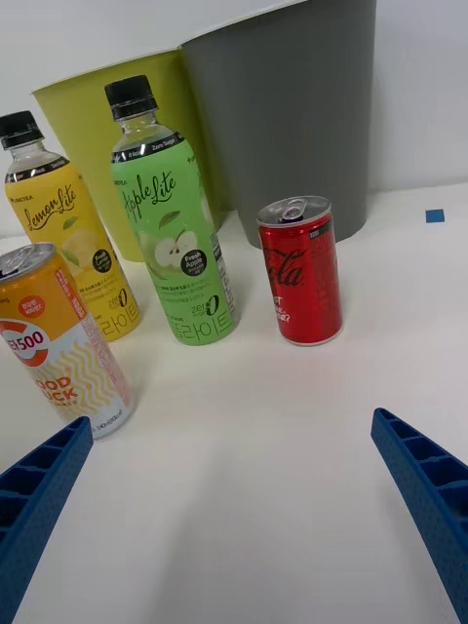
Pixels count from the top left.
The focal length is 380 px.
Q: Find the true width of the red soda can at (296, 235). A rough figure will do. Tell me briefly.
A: About 5 cm.
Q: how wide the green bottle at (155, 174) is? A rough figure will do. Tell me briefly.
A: Maybe 6 cm.
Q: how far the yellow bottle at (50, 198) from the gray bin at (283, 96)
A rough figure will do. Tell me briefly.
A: ~23 cm
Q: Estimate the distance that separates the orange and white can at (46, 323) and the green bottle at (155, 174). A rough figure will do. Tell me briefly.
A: 12 cm or so.
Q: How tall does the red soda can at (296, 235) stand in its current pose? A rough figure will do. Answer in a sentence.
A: It's 10 cm tall.
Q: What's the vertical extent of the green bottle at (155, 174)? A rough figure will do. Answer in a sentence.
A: It stands 20 cm high.
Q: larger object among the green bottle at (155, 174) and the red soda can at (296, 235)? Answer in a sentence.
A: The green bottle comes out bigger.
